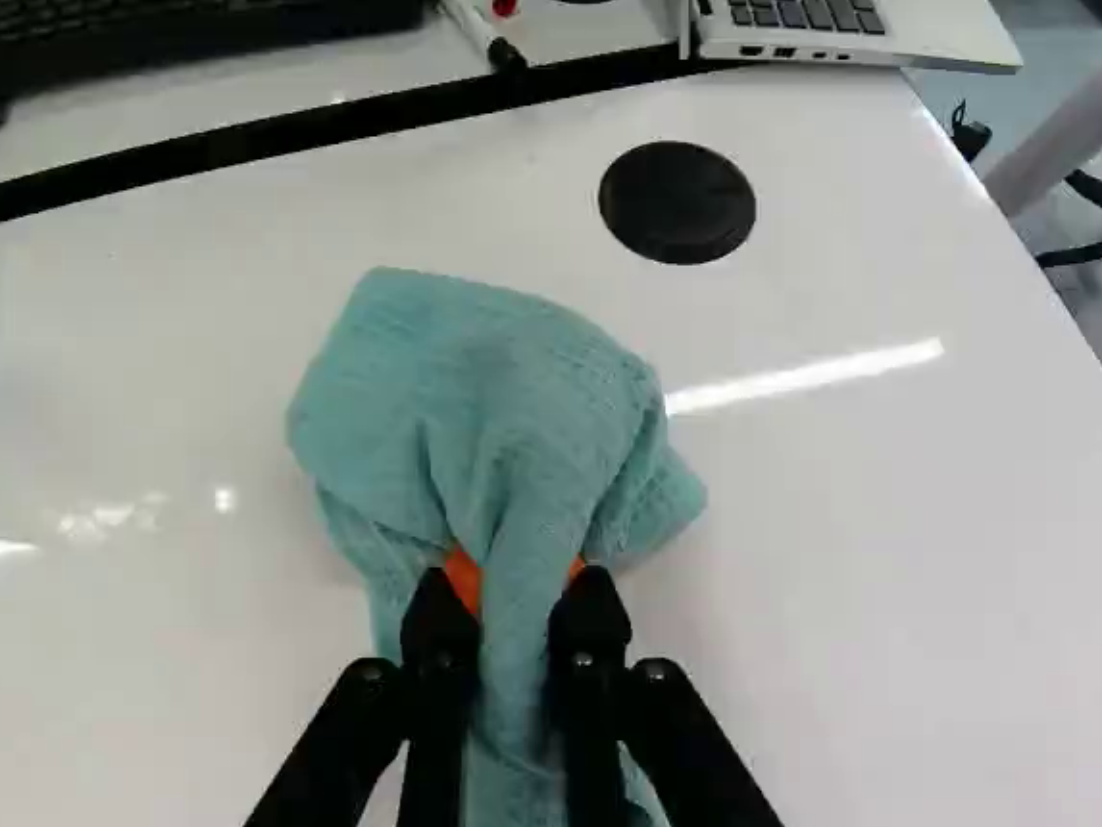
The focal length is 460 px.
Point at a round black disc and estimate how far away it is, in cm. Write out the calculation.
Location: (677, 204)
Opposite edges: (599, 202), (754, 202)
Span in the image = 754 - 599 = 155 px
True span ≈ 9.0 cm
Distance = focal length * true span / span in the image = 460 * 9.0 / 155 = 26.7 cm
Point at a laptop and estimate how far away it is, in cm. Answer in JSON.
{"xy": [960, 35], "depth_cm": 28.6}
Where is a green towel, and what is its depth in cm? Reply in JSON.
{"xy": [447, 445], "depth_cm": 15.3}
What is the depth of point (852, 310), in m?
0.246
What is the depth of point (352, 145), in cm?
28.3
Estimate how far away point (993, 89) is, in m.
1.370
